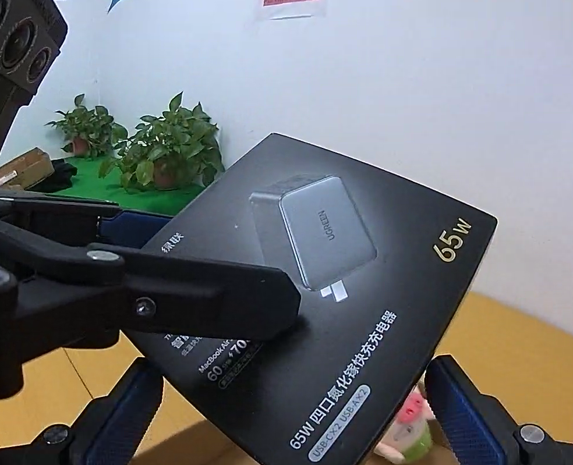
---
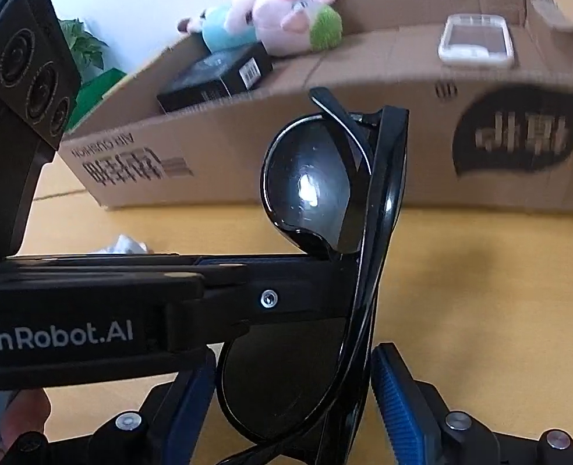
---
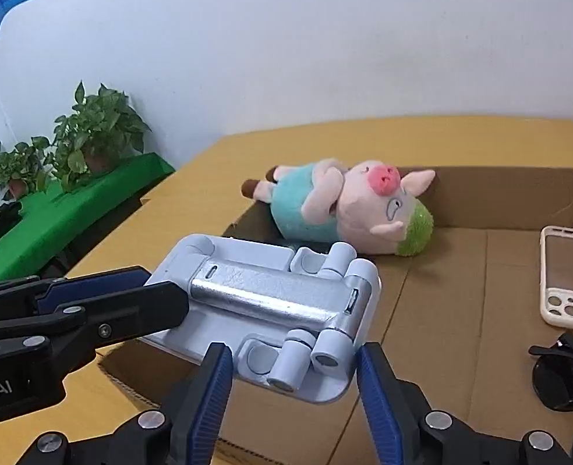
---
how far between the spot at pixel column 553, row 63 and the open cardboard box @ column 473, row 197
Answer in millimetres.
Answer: 538 millimetres
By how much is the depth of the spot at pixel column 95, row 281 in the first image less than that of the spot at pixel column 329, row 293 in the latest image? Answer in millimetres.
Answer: 61 millimetres
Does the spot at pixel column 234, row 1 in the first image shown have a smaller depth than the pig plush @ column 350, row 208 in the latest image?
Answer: No
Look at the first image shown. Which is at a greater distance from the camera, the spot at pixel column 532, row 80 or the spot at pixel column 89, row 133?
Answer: The spot at pixel column 89, row 133
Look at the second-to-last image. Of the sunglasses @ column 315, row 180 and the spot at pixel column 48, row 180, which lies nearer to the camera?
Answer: The sunglasses @ column 315, row 180
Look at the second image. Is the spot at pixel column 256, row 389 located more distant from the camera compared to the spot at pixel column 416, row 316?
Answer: No
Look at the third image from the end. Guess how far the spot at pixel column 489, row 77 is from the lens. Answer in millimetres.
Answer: 648 millimetres
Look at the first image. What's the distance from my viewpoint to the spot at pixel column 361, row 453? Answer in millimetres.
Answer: 77 millimetres
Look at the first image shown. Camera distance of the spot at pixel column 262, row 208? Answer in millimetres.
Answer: 127 millimetres
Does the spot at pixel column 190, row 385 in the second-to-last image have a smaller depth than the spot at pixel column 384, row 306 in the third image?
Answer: Yes
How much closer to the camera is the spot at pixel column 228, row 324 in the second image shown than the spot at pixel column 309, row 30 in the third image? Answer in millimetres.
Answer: 707 millimetres
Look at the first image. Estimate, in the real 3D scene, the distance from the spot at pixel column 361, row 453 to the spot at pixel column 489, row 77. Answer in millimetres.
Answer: 820 millimetres
